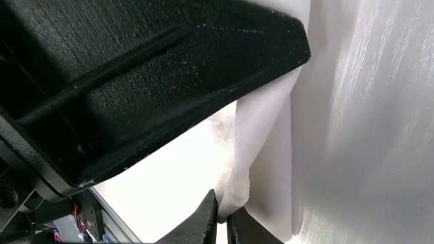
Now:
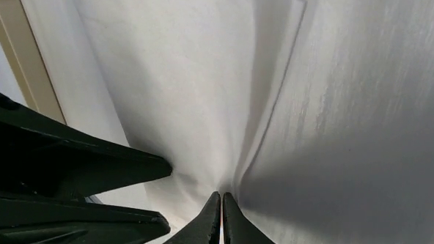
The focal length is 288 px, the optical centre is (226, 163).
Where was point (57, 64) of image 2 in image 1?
hidden
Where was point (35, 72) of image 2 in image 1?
hidden
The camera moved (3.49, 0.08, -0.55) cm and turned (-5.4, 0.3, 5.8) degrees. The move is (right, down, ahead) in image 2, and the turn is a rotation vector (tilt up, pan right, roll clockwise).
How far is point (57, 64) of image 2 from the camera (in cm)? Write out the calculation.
In image 1: hidden, so can't triangulate
Depth ≈ 25.6 cm
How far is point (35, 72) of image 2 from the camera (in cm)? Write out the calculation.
In image 1: hidden, so can't triangulate
Depth ≈ 27.9 cm
